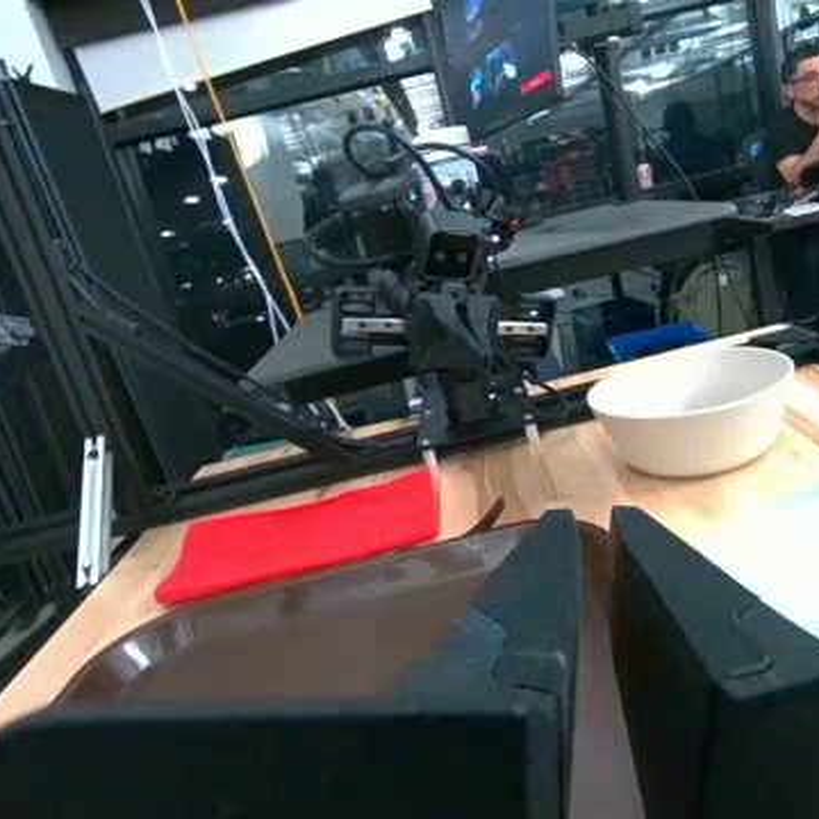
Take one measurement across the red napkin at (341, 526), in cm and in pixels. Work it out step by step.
Physical size: about 23.3 cm
Opposite edges: (176, 565), (437, 504)
Size in the image = sqrt((437 - 176)^2 + (565 - 504)^2) = 268 px
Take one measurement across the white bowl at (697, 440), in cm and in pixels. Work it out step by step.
Physical size: about 14.2 cm
Opposite edges: (600, 419), (784, 408)
Size in the image = sqrt((784 - 600)^2 + (419 - 408)^2) = 184 px
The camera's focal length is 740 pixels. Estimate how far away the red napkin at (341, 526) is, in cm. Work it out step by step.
Distance = focal length * physical size / size in the image = 740 * 23.3 / 268 = 64.3 cm
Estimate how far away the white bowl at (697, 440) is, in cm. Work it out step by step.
Distance = focal length * physical size / size in the image = 740 * 14.2 / 184 = 57.1 cm
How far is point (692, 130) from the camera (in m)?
3.41
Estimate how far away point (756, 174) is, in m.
3.09
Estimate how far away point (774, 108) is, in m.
3.14
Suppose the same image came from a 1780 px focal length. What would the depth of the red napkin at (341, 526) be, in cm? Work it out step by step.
Distance = focal length * physical size / size in the image = 1780 * 23.3 / 268 = 154.8 cm
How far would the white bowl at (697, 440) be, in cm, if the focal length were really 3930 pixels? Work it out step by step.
Distance = focal length * physical size / size in the image = 3930 * 14.2 / 184 = 303.3 cm
